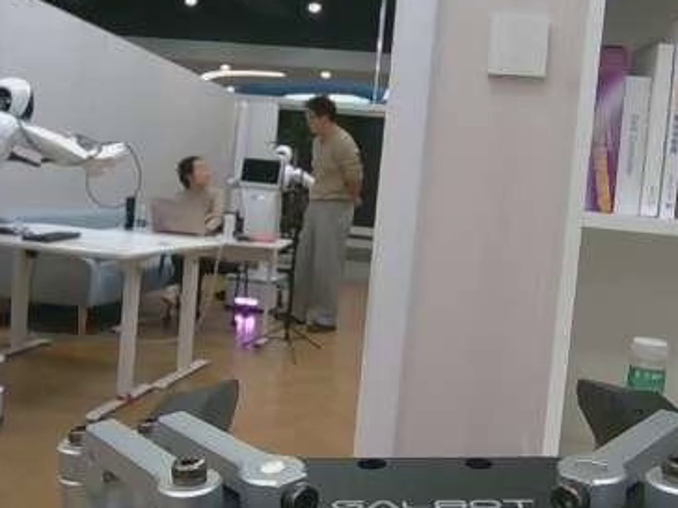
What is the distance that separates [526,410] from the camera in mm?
1109

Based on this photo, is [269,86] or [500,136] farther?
[269,86]

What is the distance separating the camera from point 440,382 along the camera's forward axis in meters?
1.132

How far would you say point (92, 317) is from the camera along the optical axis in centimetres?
480.9

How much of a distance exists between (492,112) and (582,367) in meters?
0.402

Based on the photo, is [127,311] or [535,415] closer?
[535,415]

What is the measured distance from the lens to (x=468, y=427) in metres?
1.129

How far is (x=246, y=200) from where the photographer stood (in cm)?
537.8

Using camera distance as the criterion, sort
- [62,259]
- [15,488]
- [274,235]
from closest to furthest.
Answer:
[15,488] → [62,259] → [274,235]

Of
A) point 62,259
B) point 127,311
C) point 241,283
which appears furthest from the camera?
point 241,283

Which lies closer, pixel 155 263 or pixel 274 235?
pixel 155 263

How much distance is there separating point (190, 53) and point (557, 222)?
6.169 metres

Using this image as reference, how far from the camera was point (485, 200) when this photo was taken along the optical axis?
3.596ft

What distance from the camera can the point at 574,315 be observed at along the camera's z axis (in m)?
1.074

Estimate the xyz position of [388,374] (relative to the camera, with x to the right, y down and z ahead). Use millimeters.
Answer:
(76, 185, 1129)

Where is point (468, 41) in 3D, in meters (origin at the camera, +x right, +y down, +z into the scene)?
(0.195, -0.321, 1.082)

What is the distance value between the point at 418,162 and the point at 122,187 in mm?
4936

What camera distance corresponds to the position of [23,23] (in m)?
4.658

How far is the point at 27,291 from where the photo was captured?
4090 mm

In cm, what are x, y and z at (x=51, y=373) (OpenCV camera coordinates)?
(-146.2, 60.2, 379.1)

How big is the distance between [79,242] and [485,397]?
2.825 metres

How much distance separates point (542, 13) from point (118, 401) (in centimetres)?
285.6

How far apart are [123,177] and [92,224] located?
1018 mm
